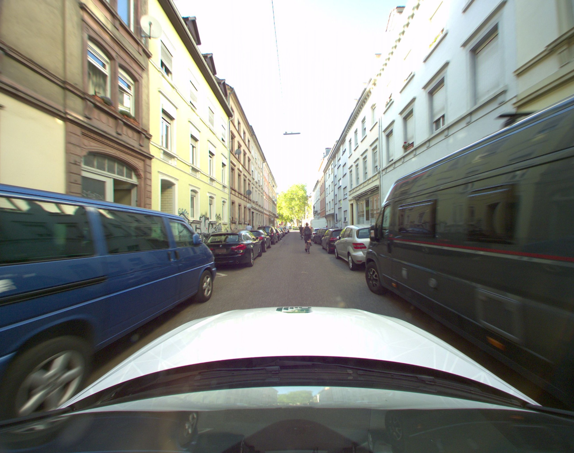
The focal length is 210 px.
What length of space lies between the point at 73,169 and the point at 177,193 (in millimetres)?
5350

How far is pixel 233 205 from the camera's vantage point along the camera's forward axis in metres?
21.7

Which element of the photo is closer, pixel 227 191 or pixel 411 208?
pixel 411 208

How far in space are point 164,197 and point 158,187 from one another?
159 cm

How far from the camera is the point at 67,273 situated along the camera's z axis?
189 cm

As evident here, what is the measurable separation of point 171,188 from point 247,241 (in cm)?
567

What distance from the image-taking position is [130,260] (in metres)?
2.61

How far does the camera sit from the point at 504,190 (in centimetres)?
182

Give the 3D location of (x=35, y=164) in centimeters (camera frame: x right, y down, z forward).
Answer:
(-601, -141, 505)

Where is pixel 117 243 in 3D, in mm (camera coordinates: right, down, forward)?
(-1966, 208, 2439)

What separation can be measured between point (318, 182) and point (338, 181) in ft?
75.3

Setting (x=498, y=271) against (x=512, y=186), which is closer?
(x=512, y=186)

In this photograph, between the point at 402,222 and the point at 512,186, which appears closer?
the point at 512,186

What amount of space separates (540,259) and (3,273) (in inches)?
148

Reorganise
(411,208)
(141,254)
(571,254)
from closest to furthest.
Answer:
(571,254)
(141,254)
(411,208)

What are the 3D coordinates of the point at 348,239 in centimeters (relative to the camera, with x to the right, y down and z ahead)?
(210, 51, 785)

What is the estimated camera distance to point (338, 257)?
10.3m

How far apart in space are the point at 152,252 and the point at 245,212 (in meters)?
24.1

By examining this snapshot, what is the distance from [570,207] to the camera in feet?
4.53

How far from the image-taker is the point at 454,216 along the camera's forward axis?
92.9 inches

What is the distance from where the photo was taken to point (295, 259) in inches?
394

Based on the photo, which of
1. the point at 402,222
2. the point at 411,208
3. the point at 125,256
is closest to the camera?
the point at 125,256

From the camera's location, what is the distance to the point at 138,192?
859cm
